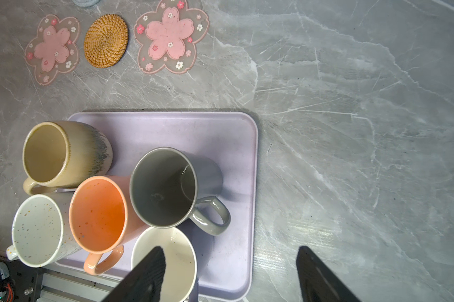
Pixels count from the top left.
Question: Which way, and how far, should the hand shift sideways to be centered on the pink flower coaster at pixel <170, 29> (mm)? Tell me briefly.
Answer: Something like 119 mm to the left.

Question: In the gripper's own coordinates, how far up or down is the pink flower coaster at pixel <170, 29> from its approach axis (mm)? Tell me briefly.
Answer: 137 mm up.

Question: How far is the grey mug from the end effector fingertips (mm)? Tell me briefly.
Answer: Roughly 216 mm.

